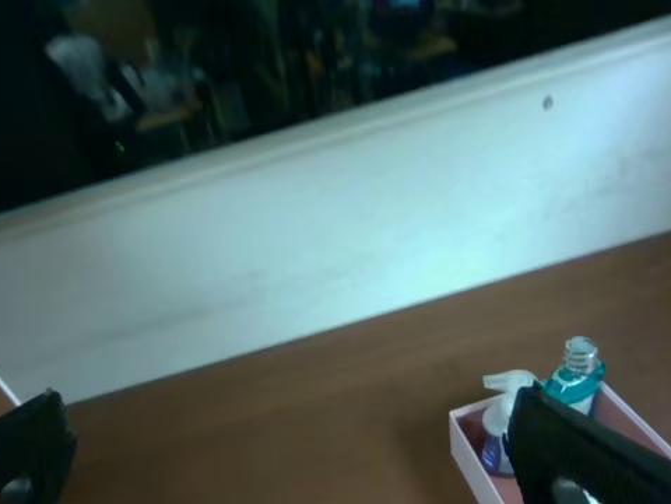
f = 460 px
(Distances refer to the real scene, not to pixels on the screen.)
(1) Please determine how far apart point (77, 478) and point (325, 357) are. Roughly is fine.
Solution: roughly 0.46 metres
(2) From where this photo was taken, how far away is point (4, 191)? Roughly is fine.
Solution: roughly 0.66 metres
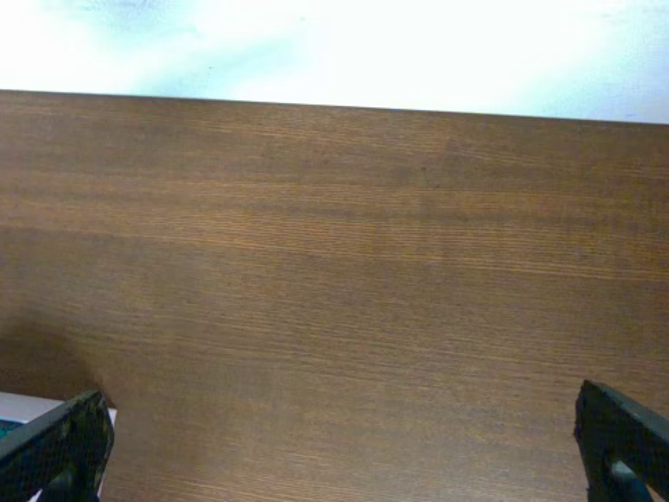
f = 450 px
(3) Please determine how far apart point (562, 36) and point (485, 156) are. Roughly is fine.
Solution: roughly 0.12 metres
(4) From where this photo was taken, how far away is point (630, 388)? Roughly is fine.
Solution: roughly 0.37 metres
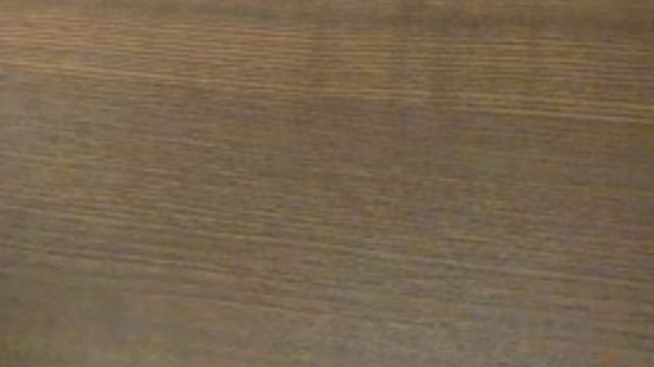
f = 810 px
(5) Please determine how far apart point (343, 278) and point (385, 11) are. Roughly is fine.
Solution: roughly 0.14 metres
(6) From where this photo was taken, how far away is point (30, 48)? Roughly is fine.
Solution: roughly 0.40 metres
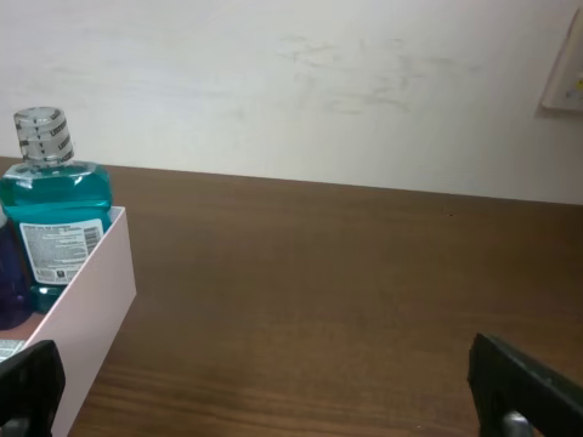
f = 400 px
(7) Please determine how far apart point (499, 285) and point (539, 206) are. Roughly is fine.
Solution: roughly 0.27 metres
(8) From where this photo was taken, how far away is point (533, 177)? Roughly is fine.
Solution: roughly 0.63 metres
